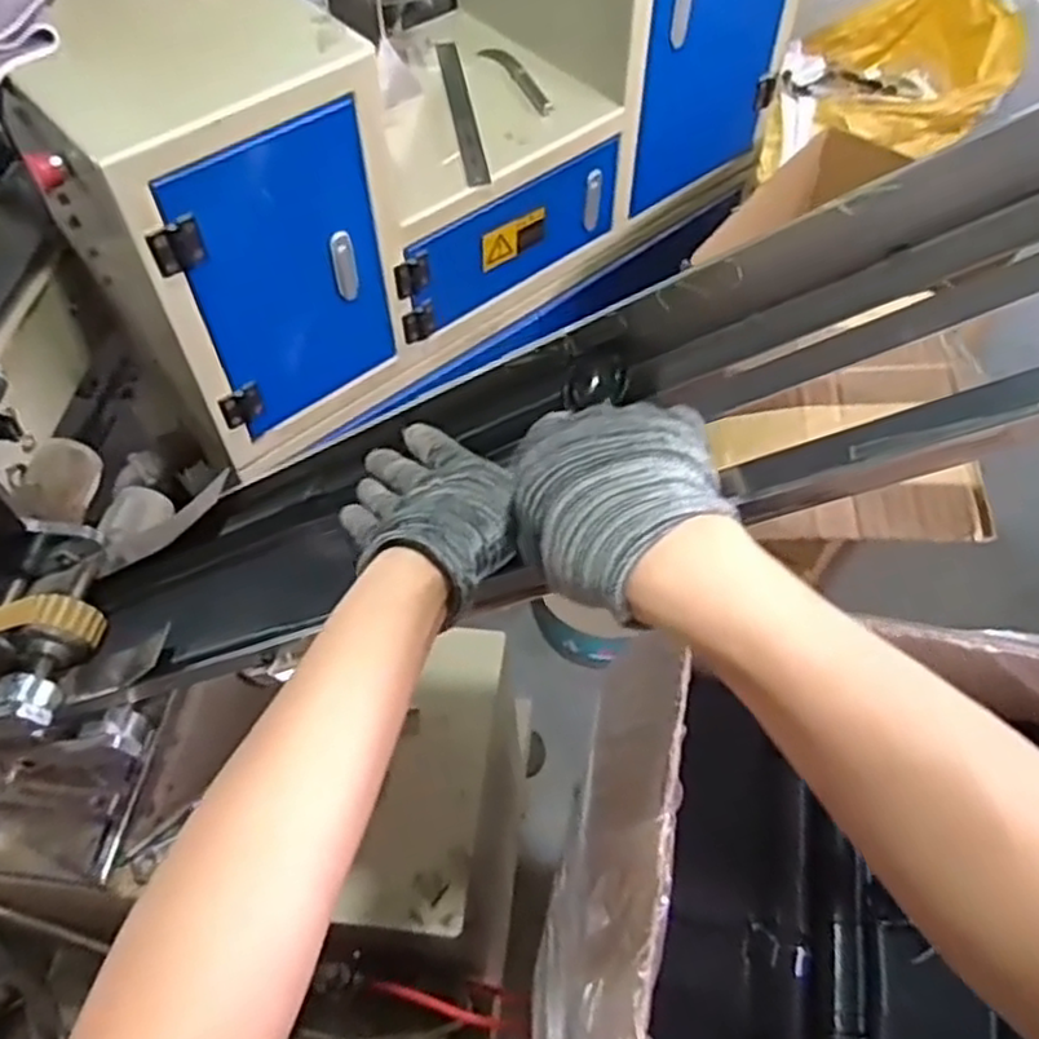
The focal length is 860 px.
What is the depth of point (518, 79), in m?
1.163
